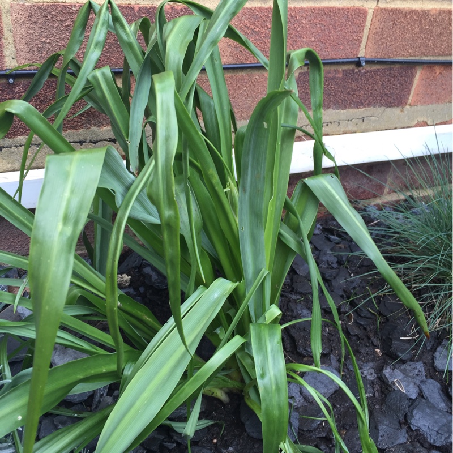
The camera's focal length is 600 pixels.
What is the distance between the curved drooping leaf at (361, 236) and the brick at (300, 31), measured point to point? 0.365 metres
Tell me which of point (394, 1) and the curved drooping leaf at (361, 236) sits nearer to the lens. Closer: the curved drooping leaf at (361, 236)
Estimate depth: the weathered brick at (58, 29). Depth: 0.717 metres.
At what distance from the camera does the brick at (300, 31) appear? That's 0.822 metres.
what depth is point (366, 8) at The camera is 0.844 metres from point (366, 8).
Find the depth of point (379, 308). It's 0.761 metres away.
